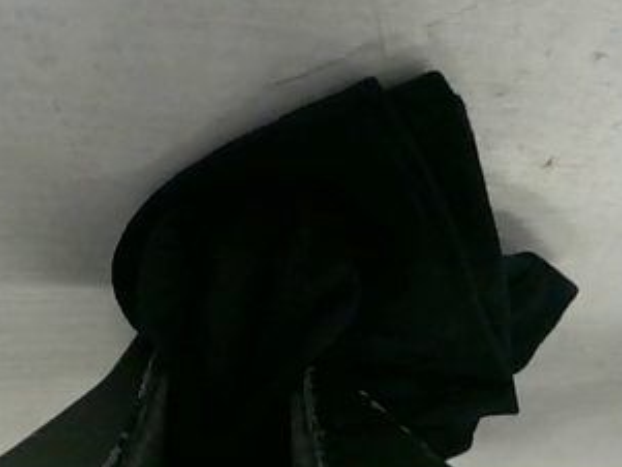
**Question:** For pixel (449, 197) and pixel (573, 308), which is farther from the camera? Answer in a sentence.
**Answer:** The more distant is pixel (573, 308).

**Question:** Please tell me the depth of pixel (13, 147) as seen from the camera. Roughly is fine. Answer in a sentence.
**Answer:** Its depth is about 12 cm.

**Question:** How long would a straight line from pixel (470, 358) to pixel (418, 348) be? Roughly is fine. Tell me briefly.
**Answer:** About 1 cm, straight-line.

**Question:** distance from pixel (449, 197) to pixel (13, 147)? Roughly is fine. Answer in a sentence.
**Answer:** It's about 7 cm.

